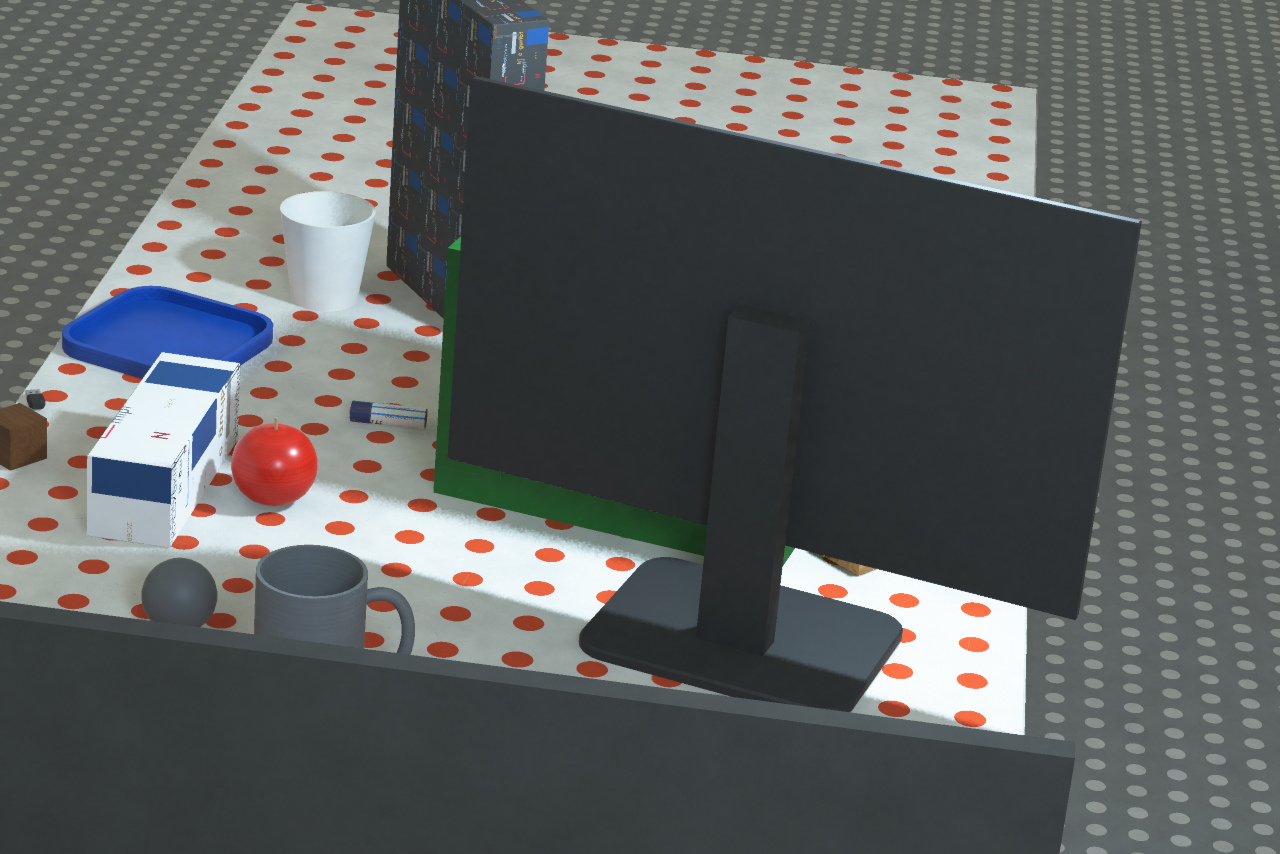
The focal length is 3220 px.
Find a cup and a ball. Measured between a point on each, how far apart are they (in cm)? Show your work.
Cup: at (326, 247), depth ≈ 293.7 cm
Ball: at (179, 593), depth ≈ 239.1 cm
Offset across the image ≈ 29.3 cm
Depth offset = 293.7 - 239.1 = 54.6 cm
Total distance = sqrt(offset across the image^2 + depth offset^2) = sqrt(29.3^2 + 54.6^2) = 62.0 cm
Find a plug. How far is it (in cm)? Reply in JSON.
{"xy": [35, 399], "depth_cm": 274.4}
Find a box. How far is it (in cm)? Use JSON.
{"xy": [162, 450], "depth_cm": 253.6}
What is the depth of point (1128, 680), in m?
4.18
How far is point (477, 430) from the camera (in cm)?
249.7
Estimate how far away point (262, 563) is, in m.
2.30
